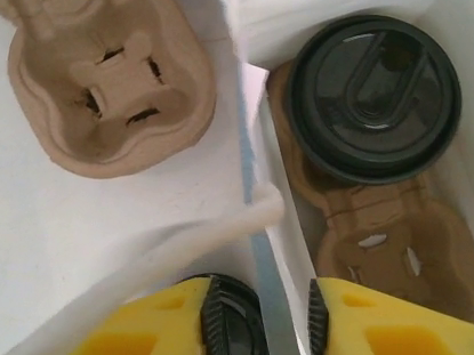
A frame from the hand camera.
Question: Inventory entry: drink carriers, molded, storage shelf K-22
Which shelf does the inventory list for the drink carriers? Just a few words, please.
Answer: Shelf K-22

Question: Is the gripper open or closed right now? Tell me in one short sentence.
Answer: The gripper is open, with a gap between its fingers.

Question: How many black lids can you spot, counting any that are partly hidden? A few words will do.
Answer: Two black lids

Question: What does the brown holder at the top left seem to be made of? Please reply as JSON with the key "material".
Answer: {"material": "molded cardboard pulp"}

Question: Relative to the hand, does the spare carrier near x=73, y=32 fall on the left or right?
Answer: left

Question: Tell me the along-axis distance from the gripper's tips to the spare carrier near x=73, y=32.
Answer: 19.3 centimeters

